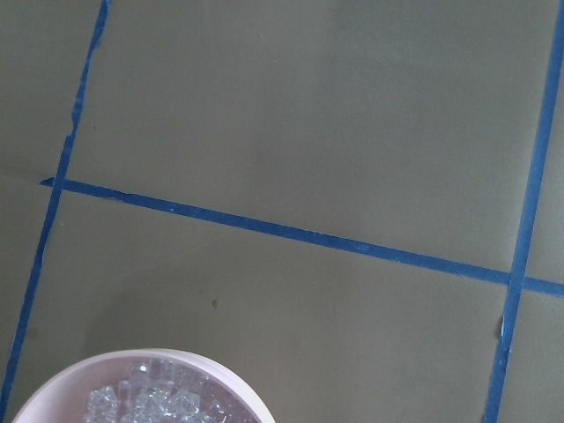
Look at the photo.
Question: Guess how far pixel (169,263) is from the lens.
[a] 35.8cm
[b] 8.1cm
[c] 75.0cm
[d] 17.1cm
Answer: [a] 35.8cm

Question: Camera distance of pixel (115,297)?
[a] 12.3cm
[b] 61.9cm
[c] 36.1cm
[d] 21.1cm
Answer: [c] 36.1cm

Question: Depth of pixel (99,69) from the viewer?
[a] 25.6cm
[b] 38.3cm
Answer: [b] 38.3cm

